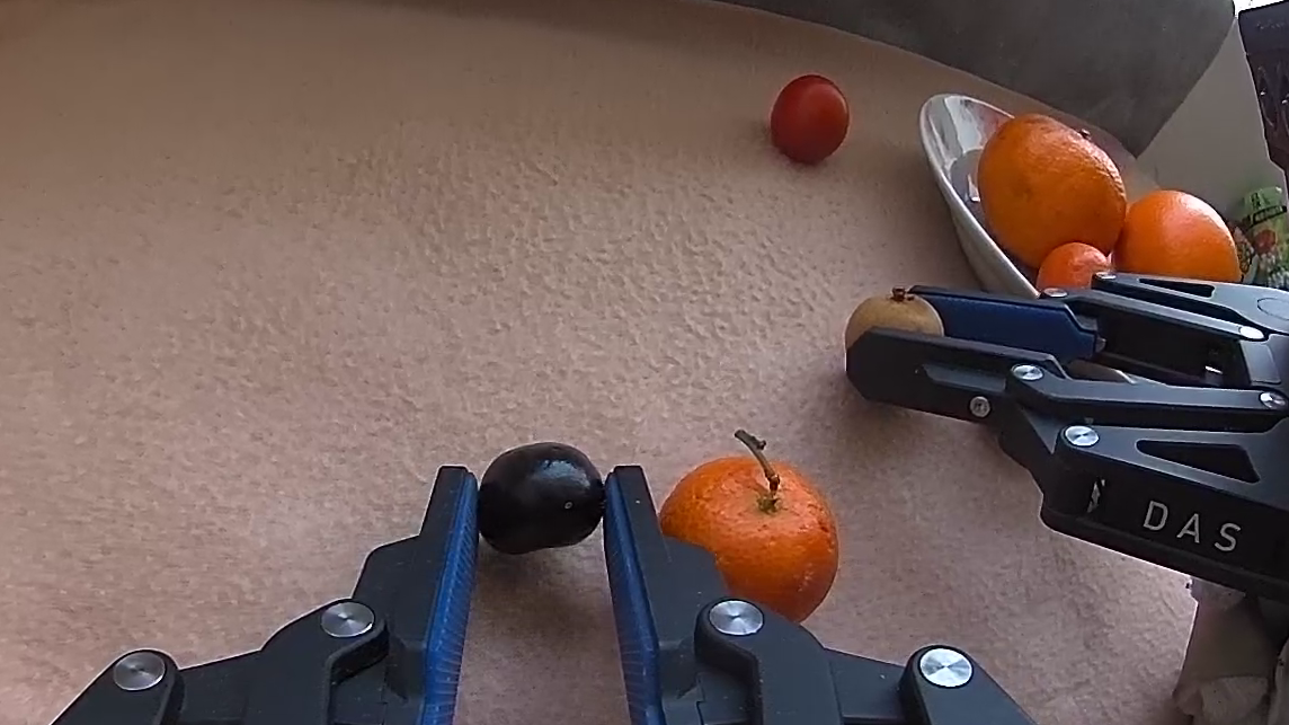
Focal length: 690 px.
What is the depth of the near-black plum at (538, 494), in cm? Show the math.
True span ≈ 1.9 cm
Edge pixels: (529, 444), (549, 549)
Apparent span = √((549 - 529)² + (549 - 444)²) = 107 px
Depth = focal length · true span / apparent span = 690 · 1.9 / 107 = 12.3 cm
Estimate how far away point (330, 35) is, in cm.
22.6
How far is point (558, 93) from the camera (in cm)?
23.3
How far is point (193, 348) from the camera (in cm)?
13.9
